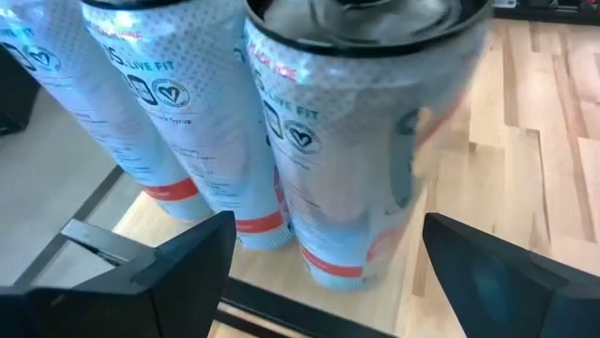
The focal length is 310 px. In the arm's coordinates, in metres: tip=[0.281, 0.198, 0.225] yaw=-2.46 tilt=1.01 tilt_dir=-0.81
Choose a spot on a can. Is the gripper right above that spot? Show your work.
Can: at (361, 95)
Where the gripper would land: (330, 225)
Offset right in the image ≈ 0.009 m
Offset up in the image ≈ -0.005 m, after correcting for the viewing angle (in raw pixels, the point is above the landing spot)
Image right, in the arm's axes = (cos(yaw), sin(yaw)) = (cos(-2.46), sin(-2.46)) = (-0.777, -0.630)
Image up, in the arm's axes = (-sin(yaw), cos(yaw)) = (0.630, -0.777)
Move = offset right × image right + offset up × image up = 0.009 × (-0.777, -0.630) + (-0.005) × (0.630, -0.777) = (-0.010, -0.002) m
New position = tip + move = (0.281, 0.198) + (-0.010, -0.002) = (0.271, 0.196) m
Distance to move = √((-0.010)² + (-0.002)²) = 0.010 m
Lined up (within 0.02 m)? 0.010 < 0.02, so yes
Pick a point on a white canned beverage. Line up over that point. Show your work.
White canned beverage: at (47, 40)
Where the gripper would land: (330, 225)
Offset right in the image ≈ -0.086 m
Offset up in the image ≈ 0.042 m
Image right, in the arm's axes = (cos(yaw), sin(yaw)) = (cos(-2.46), sin(-2.46)) = (-0.777, -0.630)
Image up, in the arm's axes = (-sin(yaw), cos(yaw)) = (0.630, -0.777)
Move = offset right × image right + offset up × image up = -0.086 × (-0.777, -0.630) + 0.042 × (0.630, -0.777) = (0.093, 0.022) m
New position = tip + move = (0.281, 0.198) + (0.093, 0.022) = (0.374, 0.220) m
Distance to move = √(0.093² + 0.022²) = 0.096 m
Already lined up (within 0.02 m)? 0.096 ≥ 0.02, so no
